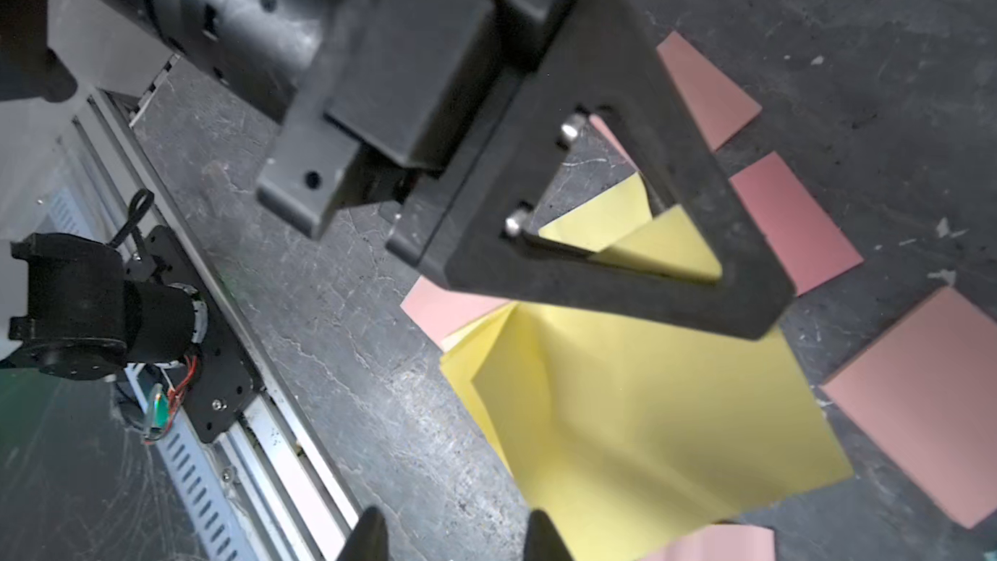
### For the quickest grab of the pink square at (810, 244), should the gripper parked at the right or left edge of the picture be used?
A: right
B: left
A: right

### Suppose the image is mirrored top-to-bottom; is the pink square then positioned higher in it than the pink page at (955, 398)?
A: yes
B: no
B: no

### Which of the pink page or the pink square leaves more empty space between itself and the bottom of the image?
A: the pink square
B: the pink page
A: the pink square

